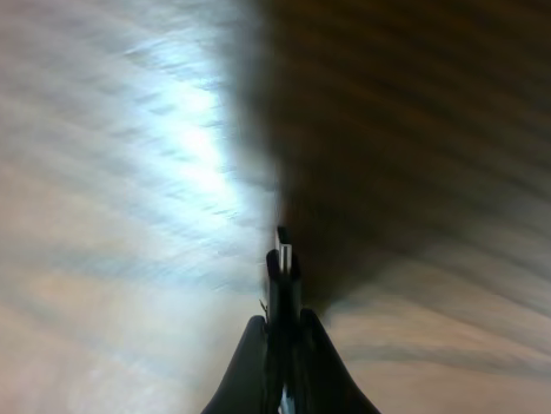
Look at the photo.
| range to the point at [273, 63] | 2.3 inches |
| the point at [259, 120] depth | 2.6 inches |
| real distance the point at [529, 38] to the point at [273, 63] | 1.4 inches |
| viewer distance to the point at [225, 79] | 2.4 inches |
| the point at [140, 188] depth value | 3.1 inches |
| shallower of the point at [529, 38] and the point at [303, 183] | the point at [529, 38] |
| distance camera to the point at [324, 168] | 2.8 inches |
